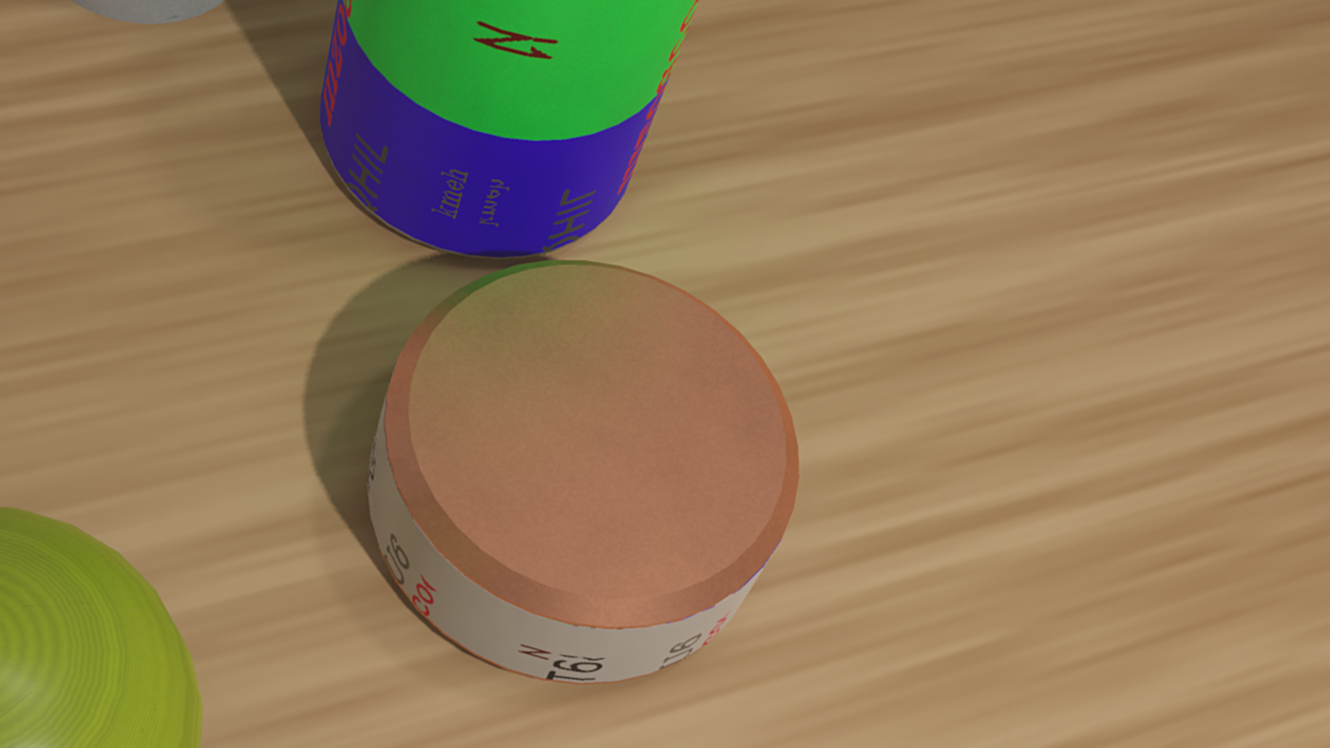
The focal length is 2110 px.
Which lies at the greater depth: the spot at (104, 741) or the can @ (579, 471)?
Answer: The can @ (579, 471).
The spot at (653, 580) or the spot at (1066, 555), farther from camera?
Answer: The spot at (1066, 555).
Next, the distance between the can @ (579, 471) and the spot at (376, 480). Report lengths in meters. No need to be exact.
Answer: 0.04 meters.
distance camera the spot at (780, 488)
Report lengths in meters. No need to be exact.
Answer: 0.42 meters.
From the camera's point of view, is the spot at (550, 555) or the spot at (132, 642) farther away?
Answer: The spot at (550, 555).
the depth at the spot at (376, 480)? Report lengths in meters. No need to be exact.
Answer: 0.42 meters.
